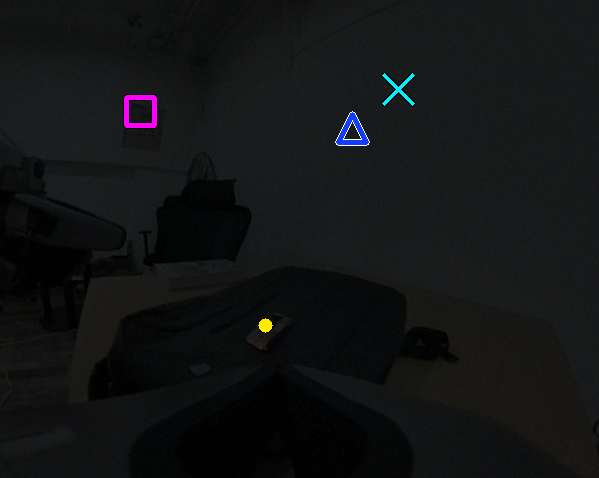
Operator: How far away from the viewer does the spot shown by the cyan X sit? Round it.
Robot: Roughly 88 centimetres.
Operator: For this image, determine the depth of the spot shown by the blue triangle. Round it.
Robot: Roughly 106 centimetres.
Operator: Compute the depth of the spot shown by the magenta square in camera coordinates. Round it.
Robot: Roughly 213 centimetres.
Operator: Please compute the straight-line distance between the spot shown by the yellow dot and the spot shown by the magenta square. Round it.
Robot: Roughly 300 centimetres.
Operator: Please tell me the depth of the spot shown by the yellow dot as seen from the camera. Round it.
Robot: Roughly 32 centimetres.
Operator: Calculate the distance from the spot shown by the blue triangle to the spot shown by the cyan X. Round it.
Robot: Roughly 28 centimetres.
